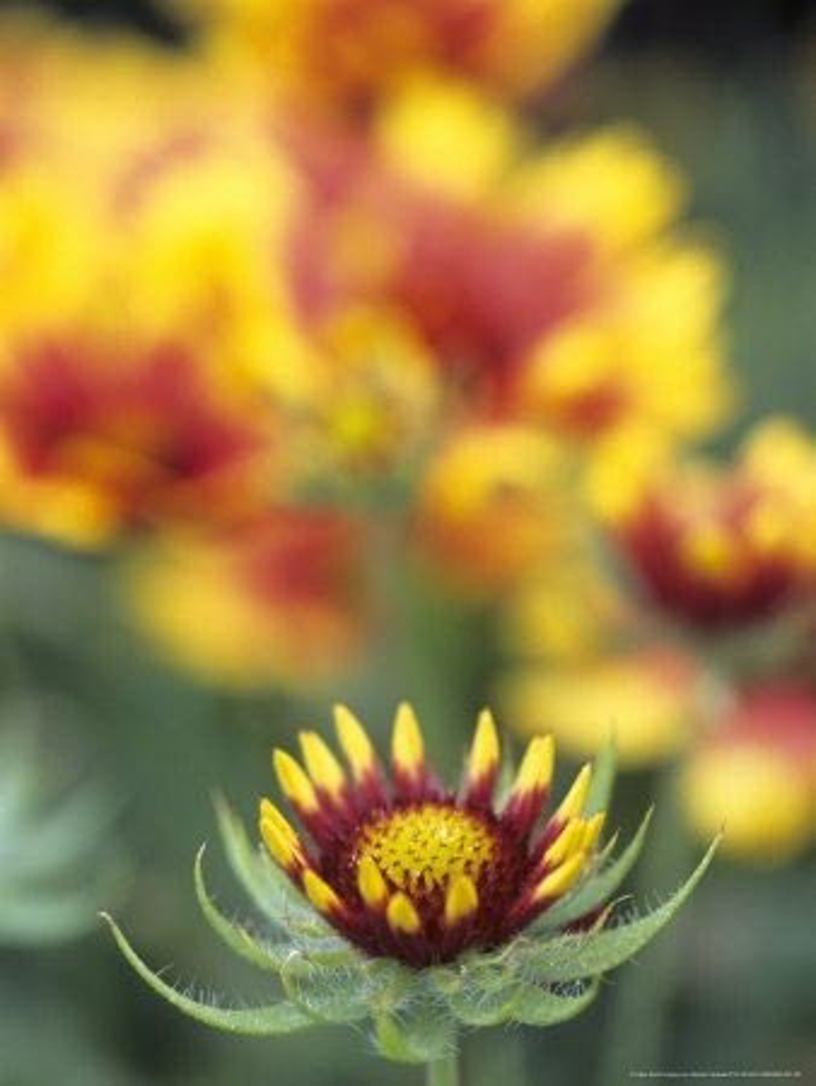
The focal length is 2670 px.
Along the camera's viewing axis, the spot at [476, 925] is 21.4 cm out.
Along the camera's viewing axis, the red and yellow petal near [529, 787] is 21.8 cm out.
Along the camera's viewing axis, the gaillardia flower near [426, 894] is 21.7 cm out.
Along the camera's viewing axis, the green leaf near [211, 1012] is 20.2 cm out.
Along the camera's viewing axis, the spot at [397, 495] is 33.2 cm out.
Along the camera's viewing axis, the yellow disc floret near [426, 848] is 22.1 cm out.
